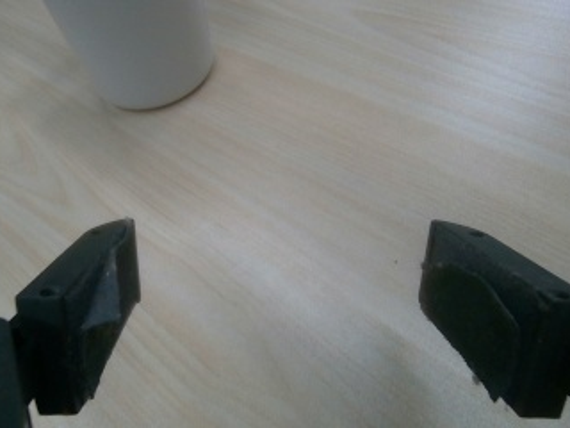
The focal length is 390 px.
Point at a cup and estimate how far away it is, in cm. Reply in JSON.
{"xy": [139, 49], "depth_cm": 18.0}
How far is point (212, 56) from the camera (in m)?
0.215
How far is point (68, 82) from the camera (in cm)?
23.7
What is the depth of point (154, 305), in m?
0.145
